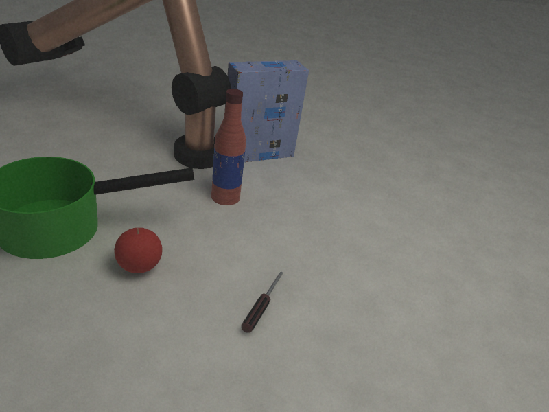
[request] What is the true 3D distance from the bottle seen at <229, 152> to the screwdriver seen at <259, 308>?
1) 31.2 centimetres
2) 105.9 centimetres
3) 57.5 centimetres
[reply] 1
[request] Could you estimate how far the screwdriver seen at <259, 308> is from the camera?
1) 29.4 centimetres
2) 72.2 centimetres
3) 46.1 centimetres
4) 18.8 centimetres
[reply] 2
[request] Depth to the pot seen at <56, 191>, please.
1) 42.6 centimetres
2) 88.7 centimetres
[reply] 2
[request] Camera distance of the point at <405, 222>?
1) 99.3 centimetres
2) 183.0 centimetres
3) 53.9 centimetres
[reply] 1
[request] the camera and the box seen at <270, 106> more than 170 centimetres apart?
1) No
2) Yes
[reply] 1
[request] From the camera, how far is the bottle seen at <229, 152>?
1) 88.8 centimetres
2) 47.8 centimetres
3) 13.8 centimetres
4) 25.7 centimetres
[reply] 1
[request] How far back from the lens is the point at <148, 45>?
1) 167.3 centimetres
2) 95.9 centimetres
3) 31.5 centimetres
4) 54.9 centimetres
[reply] 1
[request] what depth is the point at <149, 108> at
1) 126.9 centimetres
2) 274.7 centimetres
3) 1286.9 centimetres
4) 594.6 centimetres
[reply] 1
